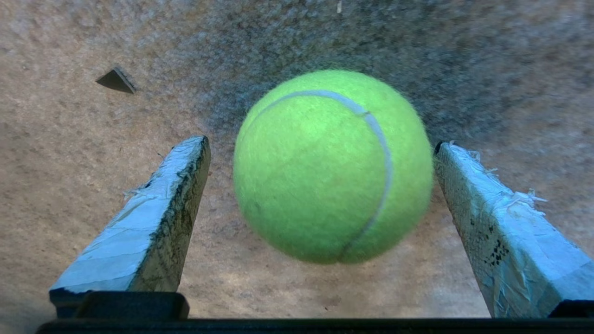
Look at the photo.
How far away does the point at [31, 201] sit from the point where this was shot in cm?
Approximately 22.2 centimetres.
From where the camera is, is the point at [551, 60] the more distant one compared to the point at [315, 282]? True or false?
False
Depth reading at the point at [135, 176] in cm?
Estimated at 19.1 centimetres.
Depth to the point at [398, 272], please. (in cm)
I'd estimate 23.6 centimetres.
